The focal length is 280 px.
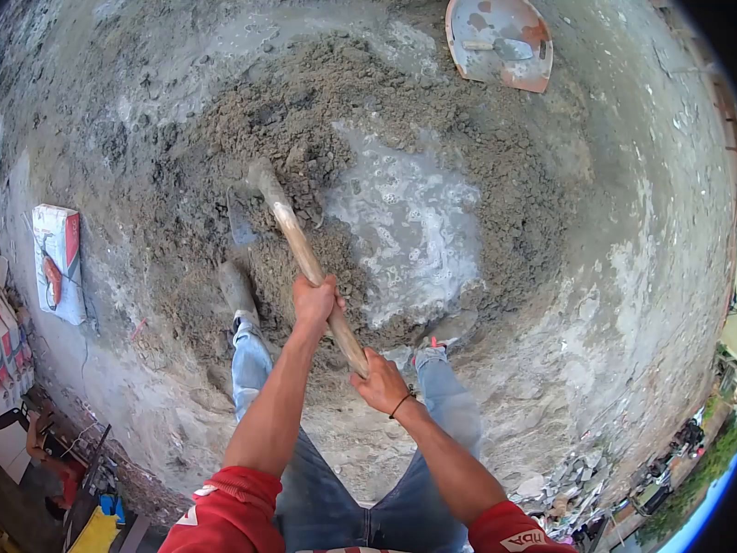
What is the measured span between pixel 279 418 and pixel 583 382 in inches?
74.19

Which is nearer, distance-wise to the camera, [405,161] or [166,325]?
[405,161]

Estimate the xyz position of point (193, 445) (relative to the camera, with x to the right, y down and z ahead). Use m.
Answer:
(-0.960, 0.957, 1.155)

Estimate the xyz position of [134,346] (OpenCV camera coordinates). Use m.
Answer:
(-1.145, 0.345, 1.015)

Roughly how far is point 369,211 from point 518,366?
1.065m

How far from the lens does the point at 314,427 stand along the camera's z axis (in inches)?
48.66

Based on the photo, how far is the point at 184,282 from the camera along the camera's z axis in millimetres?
914

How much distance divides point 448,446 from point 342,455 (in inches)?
47.15

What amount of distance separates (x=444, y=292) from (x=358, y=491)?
1.313 m

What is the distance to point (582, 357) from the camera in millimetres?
1262

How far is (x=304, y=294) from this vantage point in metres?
0.479

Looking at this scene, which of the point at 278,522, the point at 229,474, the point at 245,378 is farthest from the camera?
the point at 245,378

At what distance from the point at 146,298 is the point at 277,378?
0.986 meters

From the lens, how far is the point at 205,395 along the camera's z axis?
1086 mm

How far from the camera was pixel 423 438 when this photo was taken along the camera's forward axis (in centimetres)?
37.1

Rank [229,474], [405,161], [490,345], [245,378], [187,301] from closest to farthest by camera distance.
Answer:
[229,474]
[245,378]
[405,161]
[187,301]
[490,345]

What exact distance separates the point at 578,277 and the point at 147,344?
2026 millimetres

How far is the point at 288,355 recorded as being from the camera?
0.401 m

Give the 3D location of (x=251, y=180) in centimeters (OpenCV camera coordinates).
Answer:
(-26.7, -22.7, 59.4)

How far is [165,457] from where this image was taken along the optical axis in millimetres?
1103

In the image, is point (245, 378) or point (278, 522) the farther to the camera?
point (245, 378)

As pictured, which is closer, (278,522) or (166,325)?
(278,522)

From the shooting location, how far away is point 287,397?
1.212 feet
